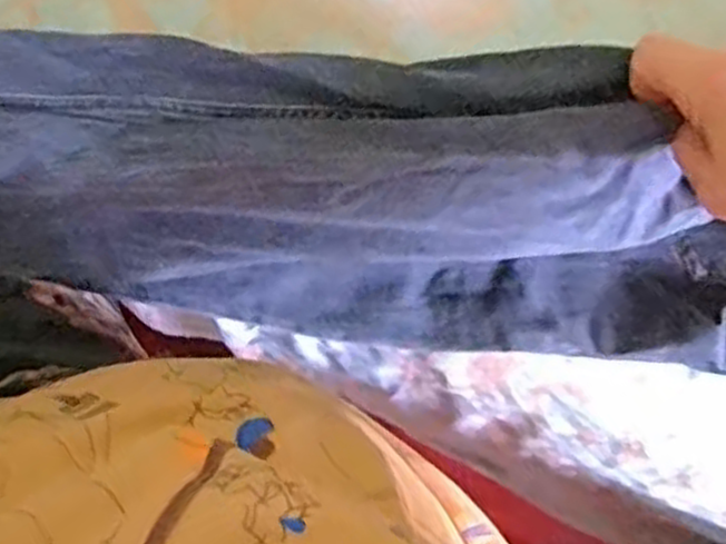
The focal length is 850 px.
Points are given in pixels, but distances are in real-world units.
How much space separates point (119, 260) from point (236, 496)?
24.6cm

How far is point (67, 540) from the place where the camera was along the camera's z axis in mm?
274

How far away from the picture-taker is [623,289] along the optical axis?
554mm

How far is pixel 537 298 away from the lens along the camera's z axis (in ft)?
1.81

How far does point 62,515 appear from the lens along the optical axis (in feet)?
0.94

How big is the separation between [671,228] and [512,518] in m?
0.62

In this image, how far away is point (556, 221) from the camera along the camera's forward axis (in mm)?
467

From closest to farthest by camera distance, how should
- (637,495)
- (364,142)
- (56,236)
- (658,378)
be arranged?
(364,142)
(56,236)
(658,378)
(637,495)

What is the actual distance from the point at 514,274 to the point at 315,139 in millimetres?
179

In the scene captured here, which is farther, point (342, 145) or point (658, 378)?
point (658, 378)

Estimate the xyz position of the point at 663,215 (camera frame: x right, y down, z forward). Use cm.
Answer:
(15.6, -3.2, 47.7)

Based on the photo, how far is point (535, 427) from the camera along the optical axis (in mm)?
673

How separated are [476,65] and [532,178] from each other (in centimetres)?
6.8

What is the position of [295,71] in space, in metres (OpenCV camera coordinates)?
(-0.037, -0.108, 0.449)

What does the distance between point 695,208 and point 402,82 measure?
6.68 inches

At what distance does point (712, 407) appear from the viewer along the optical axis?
57.7 cm

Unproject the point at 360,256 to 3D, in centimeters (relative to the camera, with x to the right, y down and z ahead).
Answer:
(-0.3, -1.0, 49.4)

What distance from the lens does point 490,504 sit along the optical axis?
1.04m

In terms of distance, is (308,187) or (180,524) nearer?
(180,524)

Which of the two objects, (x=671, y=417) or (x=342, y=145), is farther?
(x=671, y=417)

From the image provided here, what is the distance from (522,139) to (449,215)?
0.188 ft

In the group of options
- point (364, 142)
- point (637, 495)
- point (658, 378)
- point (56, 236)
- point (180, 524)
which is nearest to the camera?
point (180, 524)

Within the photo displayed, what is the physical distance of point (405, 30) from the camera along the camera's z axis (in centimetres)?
60.9
